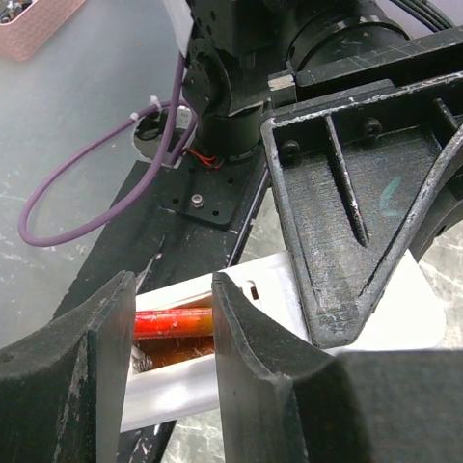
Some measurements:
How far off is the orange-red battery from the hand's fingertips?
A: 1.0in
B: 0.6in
B: 0.6in
